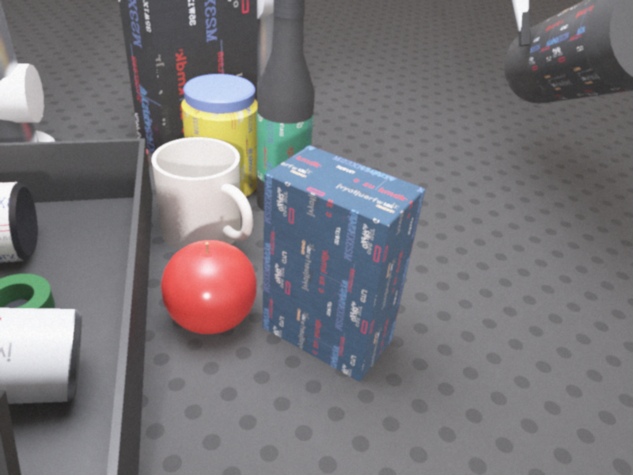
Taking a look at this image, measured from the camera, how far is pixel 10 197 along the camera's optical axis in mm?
490

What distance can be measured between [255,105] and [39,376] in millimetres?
354

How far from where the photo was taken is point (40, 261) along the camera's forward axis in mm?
531

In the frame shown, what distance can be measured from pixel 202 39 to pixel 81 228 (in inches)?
10.45

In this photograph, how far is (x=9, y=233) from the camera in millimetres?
485

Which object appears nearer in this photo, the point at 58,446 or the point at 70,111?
the point at 58,446

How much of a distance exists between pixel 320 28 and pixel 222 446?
102.6 centimetres

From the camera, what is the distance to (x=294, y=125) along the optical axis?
1.834 feet

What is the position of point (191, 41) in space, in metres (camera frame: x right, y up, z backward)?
(-0.148, 0.231, -0.645)

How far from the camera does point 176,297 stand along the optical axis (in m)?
0.435

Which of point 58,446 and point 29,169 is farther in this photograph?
point 29,169

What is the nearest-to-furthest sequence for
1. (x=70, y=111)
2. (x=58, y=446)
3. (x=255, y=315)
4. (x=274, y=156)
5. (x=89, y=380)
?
(x=58, y=446), (x=89, y=380), (x=255, y=315), (x=274, y=156), (x=70, y=111)

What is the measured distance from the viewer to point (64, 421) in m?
0.396

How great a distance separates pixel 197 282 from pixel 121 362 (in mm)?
96

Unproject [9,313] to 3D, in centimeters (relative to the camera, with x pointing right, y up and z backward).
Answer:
(-21.4, -5.3, -38.0)

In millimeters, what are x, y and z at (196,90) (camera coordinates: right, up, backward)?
(-127, 155, -578)

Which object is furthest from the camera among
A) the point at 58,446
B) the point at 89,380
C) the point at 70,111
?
the point at 70,111

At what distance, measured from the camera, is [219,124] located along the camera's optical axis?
57.3 cm

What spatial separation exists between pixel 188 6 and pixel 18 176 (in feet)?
0.869

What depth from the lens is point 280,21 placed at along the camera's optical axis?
1.680ft

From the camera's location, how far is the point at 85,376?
429 mm

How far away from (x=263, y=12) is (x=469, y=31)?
698 mm

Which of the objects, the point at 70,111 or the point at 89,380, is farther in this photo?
the point at 70,111
